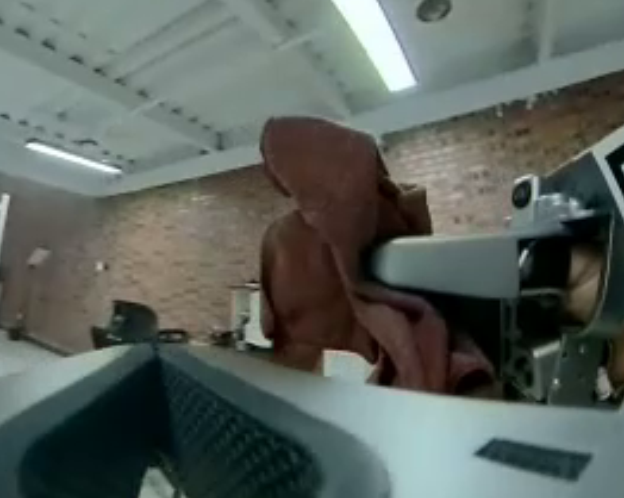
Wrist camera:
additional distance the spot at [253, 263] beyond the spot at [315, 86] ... 1.2 m
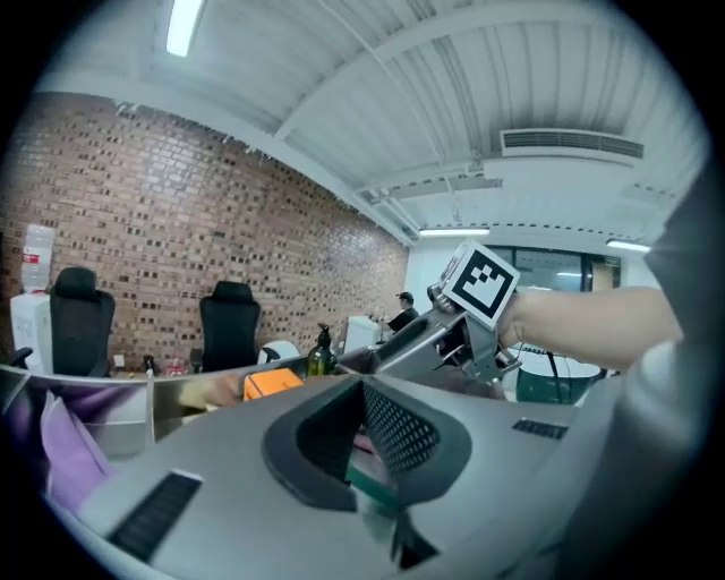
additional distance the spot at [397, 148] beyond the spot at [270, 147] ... 0.3 m
